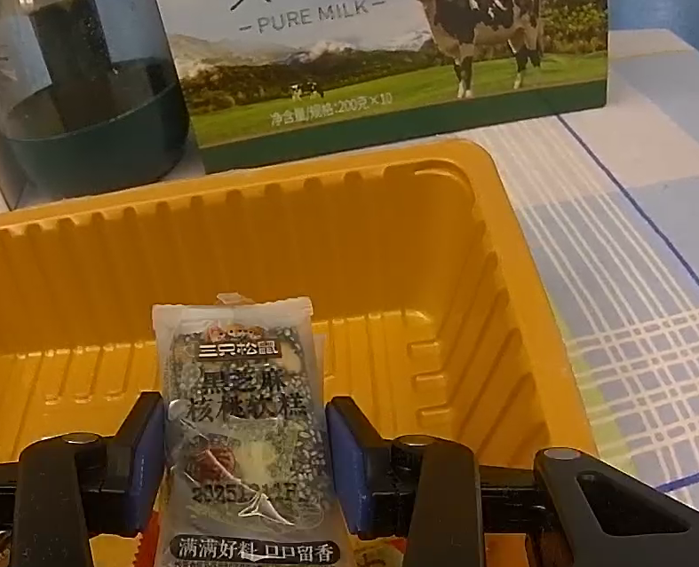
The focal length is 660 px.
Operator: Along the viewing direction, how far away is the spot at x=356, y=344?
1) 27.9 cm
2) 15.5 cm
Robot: 1
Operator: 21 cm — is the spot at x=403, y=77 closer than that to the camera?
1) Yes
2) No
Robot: 2
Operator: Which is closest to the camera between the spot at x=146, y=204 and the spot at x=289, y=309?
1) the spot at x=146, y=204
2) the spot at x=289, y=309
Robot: 2
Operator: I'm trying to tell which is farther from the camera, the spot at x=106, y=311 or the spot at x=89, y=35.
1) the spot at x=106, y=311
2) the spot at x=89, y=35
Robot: 2
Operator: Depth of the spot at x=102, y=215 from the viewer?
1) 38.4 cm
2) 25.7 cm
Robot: 2
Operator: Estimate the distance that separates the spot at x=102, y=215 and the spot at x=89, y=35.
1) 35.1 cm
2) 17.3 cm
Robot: 2
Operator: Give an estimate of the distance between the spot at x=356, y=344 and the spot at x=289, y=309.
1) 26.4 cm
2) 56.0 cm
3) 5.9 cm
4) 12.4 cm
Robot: 4
